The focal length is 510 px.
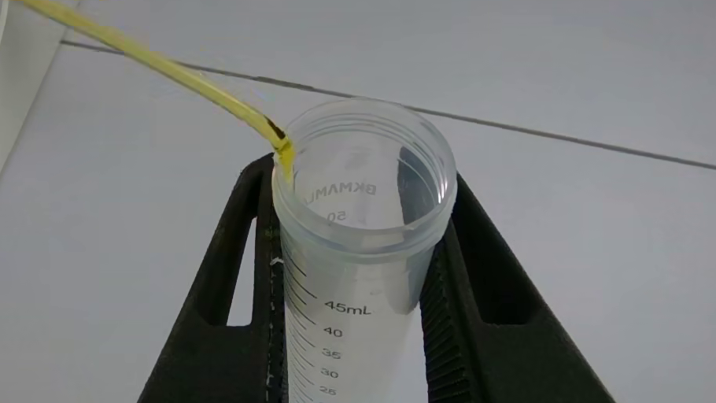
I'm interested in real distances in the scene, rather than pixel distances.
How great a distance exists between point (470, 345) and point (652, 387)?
1.010ft

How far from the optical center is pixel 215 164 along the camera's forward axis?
1.139 ft

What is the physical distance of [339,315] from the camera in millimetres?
145

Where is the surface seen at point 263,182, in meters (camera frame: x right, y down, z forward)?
(-0.030, -0.006, 0.159)

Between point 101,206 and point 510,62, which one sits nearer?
point 101,206

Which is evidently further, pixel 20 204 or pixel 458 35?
pixel 458 35

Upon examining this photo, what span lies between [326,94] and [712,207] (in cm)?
31.7

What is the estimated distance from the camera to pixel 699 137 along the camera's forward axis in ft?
1.530

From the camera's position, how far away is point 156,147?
13.41 inches

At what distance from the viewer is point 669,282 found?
1.288 ft

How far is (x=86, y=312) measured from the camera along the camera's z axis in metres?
0.284

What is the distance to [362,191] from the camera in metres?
0.164

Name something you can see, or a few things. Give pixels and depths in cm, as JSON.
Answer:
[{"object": "stream", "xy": [71, 22], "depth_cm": 35.0}, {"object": "tube", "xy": [347, 293], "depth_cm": 13.8}]

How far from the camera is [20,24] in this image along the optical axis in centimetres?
30.1

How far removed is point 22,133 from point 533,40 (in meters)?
0.426

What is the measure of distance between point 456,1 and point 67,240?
0.385m

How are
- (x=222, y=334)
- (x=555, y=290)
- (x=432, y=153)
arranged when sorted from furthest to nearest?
(x=555, y=290) > (x=432, y=153) > (x=222, y=334)

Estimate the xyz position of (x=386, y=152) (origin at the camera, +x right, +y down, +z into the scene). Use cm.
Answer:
(0.8, -1.5, 15.7)
